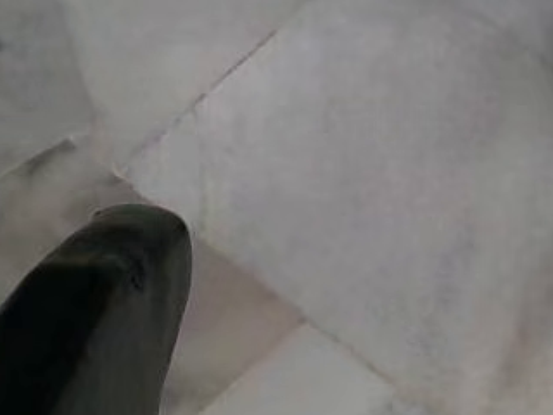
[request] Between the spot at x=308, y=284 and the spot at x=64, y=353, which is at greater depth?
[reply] The spot at x=308, y=284.
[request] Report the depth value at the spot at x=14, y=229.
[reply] 76.5 centimetres.
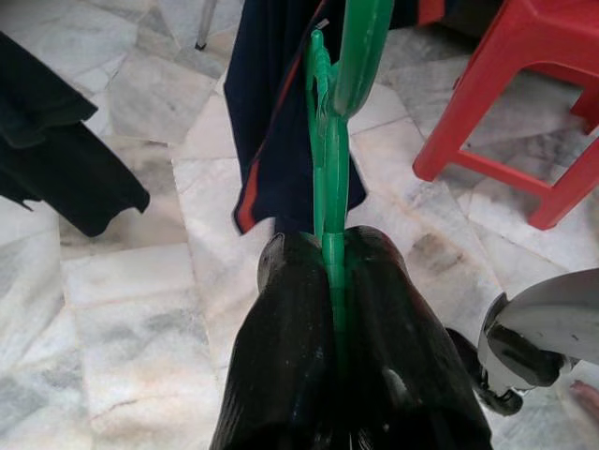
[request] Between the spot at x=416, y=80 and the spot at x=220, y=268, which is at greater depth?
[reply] The spot at x=416, y=80.
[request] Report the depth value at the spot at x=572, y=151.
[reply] 94.5 centimetres.
